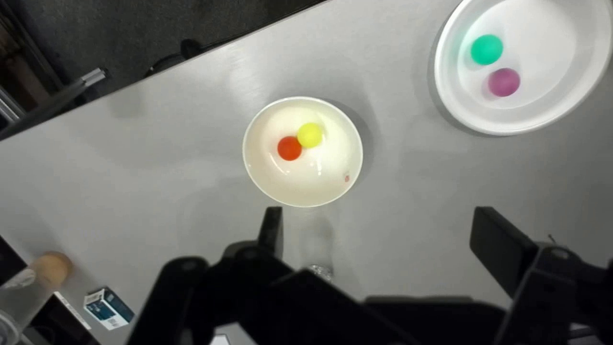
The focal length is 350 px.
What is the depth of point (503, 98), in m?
0.52
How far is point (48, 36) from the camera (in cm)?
126.9
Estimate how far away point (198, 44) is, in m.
1.25
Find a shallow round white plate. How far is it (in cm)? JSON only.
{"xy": [555, 52], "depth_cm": 48.6}
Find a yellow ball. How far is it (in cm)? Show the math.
Pixel: (312, 134)
Edges: (296, 135), (323, 135)
Span in pixels = 323 − 296 = 27 px
True span ≈ 4.0 cm
Distance from the camera = focal length × true span ÷ span in pixels = 350 × 4.0 ÷ 27 = 51.9 cm
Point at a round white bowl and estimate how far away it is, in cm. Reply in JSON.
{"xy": [307, 189], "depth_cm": 56.8}
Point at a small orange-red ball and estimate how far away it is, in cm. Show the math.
Pixel: (287, 149)
Edges: (283, 138), (295, 160)
Span in pixels = √((295 − 283)² + (160 − 138)²) = 25 px
True span ≈ 3.9 cm
Distance from the camera = focal length × true span ÷ span in pixels = 350 × 3.9 ÷ 25 = 54.6 cm
